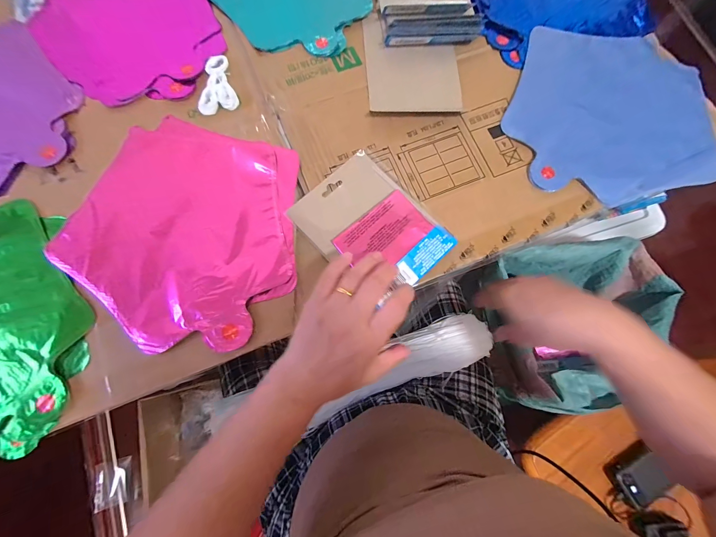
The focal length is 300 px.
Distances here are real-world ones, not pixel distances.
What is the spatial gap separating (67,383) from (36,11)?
49.8 centimetres

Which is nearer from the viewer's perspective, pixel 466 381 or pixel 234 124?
pixel 234 124

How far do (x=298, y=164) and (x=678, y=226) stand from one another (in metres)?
1.873

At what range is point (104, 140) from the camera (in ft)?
1.152

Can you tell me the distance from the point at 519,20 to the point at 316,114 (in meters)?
0.301

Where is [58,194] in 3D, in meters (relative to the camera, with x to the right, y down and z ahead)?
(-0.328, -0.081, 0.330)

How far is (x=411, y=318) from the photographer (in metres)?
0.540

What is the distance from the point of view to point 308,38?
0.387m

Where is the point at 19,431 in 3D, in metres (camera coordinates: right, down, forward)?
(-0.308, 0.148, 0.275)

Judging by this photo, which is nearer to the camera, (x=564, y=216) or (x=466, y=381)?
(x=564, y=216)

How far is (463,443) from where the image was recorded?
1.229 feet

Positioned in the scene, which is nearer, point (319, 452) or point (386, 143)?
point (386, 143)

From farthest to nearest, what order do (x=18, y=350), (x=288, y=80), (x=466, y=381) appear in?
1. (x=466, y=381)
2. (x=288, y=80)
3. (x=18, y=350)

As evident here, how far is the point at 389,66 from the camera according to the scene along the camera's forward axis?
0.376 meters

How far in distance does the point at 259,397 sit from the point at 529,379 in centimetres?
47.7

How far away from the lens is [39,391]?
0.909 ft

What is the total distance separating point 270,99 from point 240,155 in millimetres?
83

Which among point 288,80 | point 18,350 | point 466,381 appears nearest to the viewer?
point 18,350

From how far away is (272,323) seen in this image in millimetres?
302

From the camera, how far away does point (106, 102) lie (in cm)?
36.6

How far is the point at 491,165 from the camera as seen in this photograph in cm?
35.0

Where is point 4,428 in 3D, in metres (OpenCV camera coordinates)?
(-0.318, 0.144, 0.271)

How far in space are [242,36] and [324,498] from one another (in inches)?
22.50
